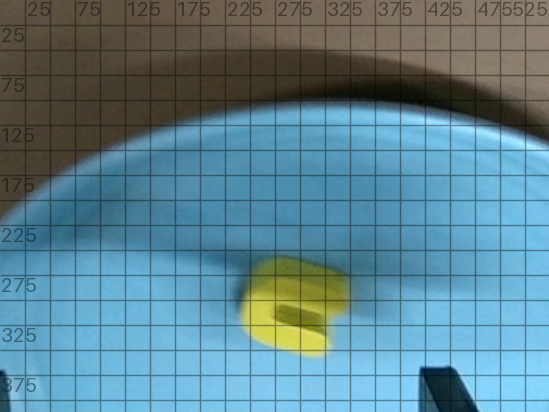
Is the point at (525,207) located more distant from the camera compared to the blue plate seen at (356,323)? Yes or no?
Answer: no
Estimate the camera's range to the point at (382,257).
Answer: 176 millimetres
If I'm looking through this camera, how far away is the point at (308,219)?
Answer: 170 millimetres
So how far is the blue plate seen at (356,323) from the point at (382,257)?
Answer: 23 millimetres
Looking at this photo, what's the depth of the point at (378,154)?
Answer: 155 millimetres
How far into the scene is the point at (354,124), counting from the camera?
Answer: 144 millimetres
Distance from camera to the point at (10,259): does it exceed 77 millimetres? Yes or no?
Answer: yes
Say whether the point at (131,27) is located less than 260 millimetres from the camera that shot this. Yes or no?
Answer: yes
